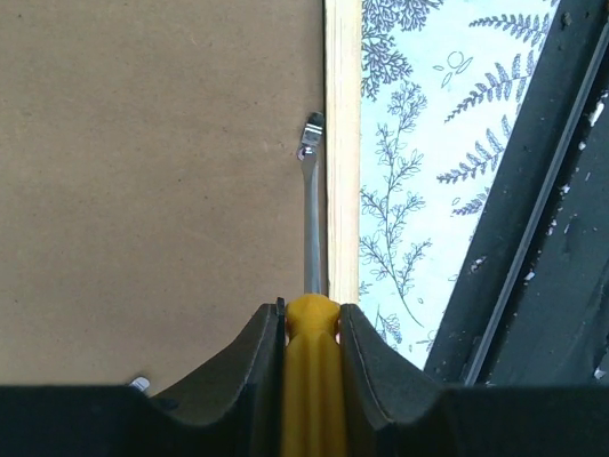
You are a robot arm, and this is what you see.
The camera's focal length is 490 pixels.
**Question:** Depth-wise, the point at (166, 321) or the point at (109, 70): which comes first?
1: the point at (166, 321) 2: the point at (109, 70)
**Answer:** 2

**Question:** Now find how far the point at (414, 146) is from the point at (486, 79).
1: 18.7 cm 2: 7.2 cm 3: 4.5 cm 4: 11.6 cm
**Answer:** 3

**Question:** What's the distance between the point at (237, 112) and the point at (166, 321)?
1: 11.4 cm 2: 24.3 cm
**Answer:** 1

